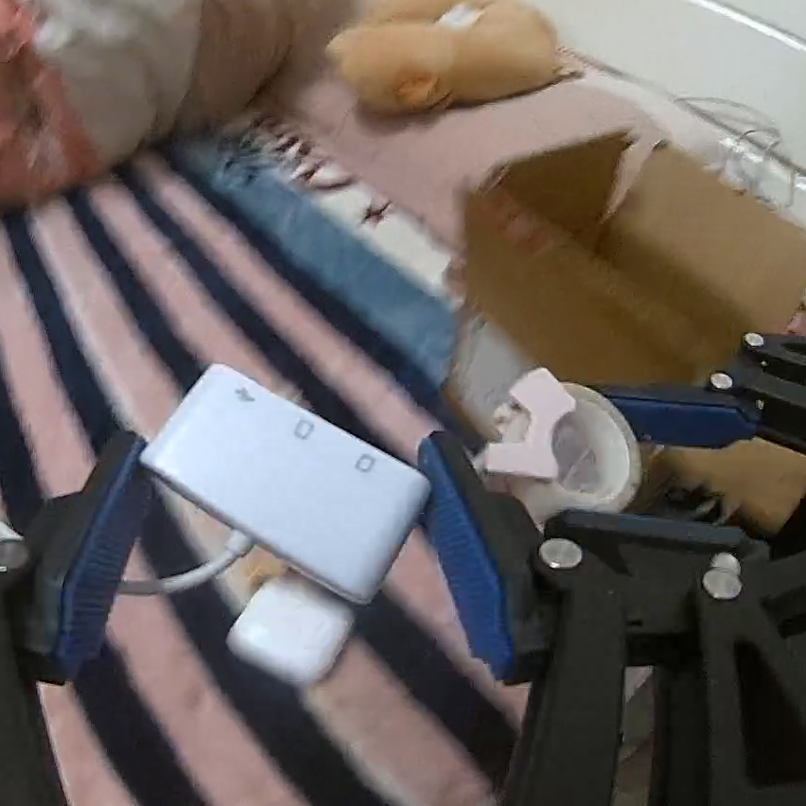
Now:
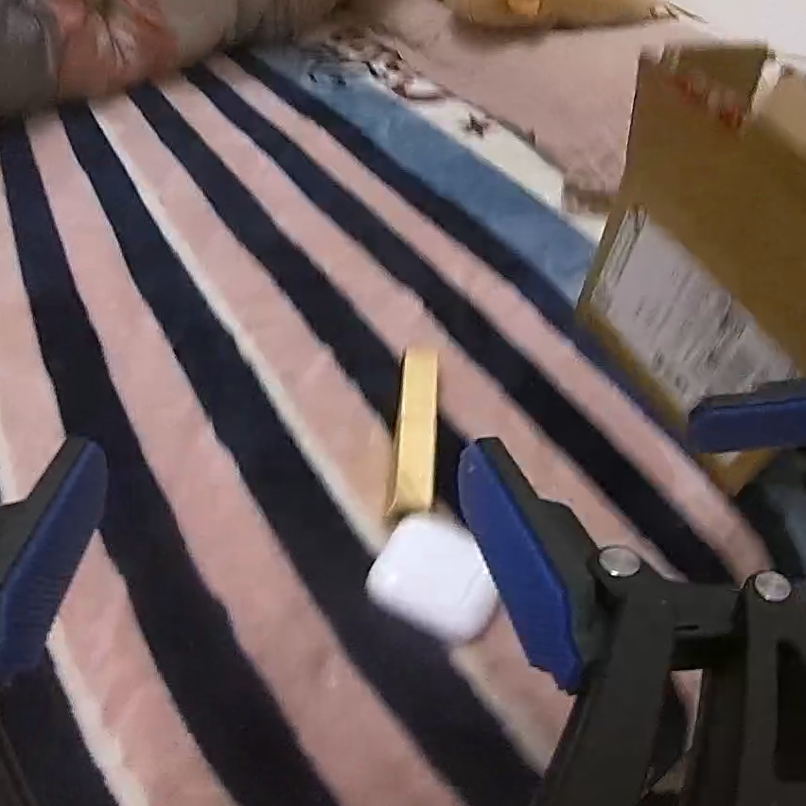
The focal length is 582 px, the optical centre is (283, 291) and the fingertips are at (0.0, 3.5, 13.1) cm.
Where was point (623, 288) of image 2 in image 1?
[475, 376]
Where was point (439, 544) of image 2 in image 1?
[289, 606]
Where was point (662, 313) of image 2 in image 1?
[507, 398]
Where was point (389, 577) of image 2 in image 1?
[252, 630]
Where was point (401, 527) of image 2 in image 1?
[258, 592]
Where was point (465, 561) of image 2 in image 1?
[310, 619]
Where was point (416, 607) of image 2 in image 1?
[272, 656]
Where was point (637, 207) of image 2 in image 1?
[478, 310]
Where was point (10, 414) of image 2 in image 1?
out of view
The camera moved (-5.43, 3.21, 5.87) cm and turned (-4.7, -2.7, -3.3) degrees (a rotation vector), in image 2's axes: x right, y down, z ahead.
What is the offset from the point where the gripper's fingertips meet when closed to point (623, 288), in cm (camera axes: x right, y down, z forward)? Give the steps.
Match in image 1: (475, 376)
Lens distortion: too large to triangulate
Depth by eye ≈ 27.7 cm
Right of the camera ≈ 18.5 cm
Down from the camera ≈ -0.2 cm
Offset = (right, down, depth) − fingertips = (18.5, -0.2, 27.7) − (0.0, 3.5, 13.1) = (18.5, -3.7, 14.6) cm
Between the fingers? no
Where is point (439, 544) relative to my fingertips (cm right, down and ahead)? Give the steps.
Match in image 1: (289, 606)
Lens distortion: too large to triangulate
Depth by eye ≈ 20.8 cm
Right of the camera ≈ 6.2 cm
Down from the camera ≈ 9.9 cm
Offset = (right, down, depth) − fingertips = (6.2, 9.9, 20.8) − (0.0, 3.5, 13.1) = (6.2, 6.4, 7.7) cm
Between the fingers? no
